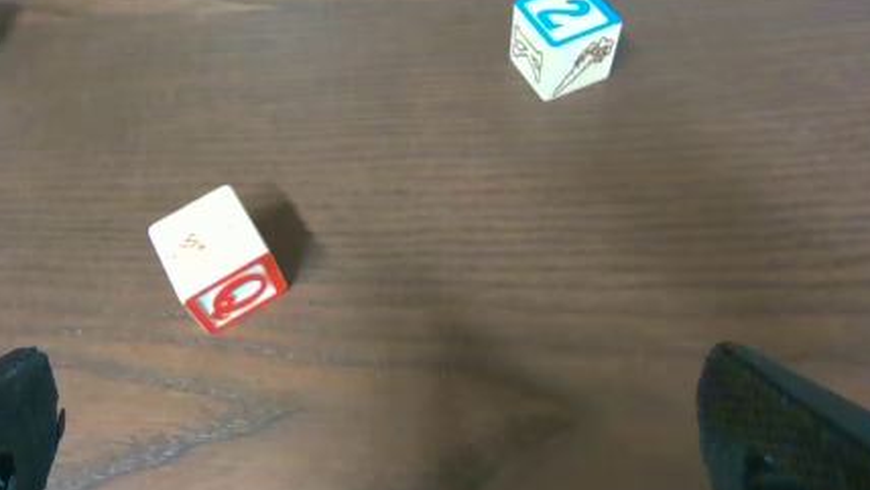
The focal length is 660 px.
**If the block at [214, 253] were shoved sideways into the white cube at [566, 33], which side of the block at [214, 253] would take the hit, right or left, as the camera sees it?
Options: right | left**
right

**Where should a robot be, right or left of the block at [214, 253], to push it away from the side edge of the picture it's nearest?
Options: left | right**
left

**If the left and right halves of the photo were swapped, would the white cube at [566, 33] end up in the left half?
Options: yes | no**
yes

